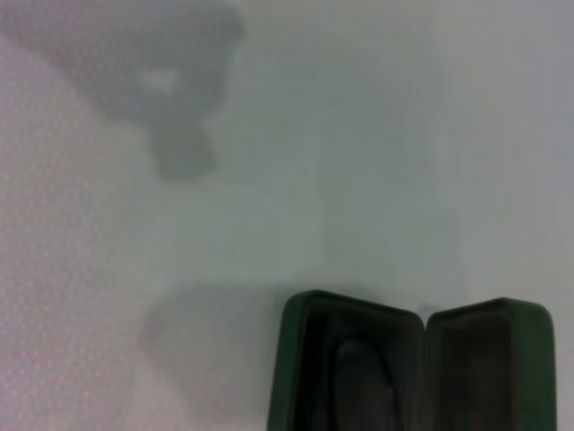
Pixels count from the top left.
Prompt: Taking 30 centimetres as the threshold, is the point at 1,134 beyond it from the camera? Write 1 for yes and 0 for no.
Response: 0

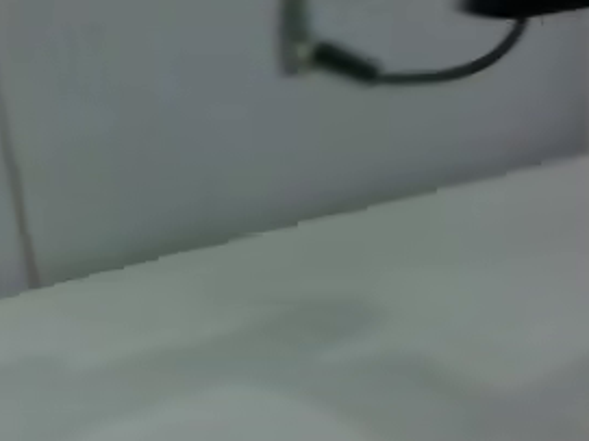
Prompt: Taking 30 centimetres as the threshold, is the point at 5,337 beyond it from the camera? Write 1 for yes and 0 for no.
Response: 1

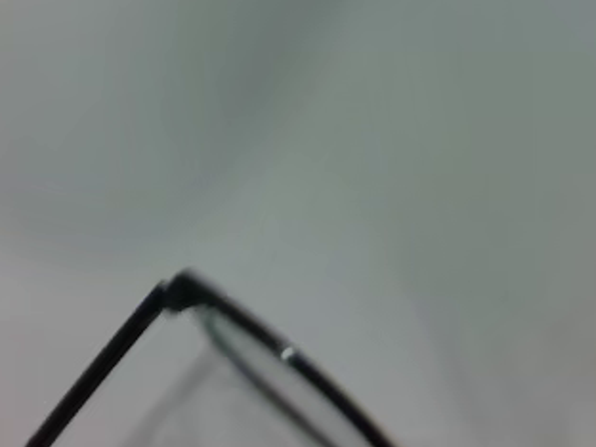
Prompt: Taking 20 centimetres as the threshold, is the point at 128,142 beyond it from the camera? Write 1 for yes and 0 for no.
Response: 1

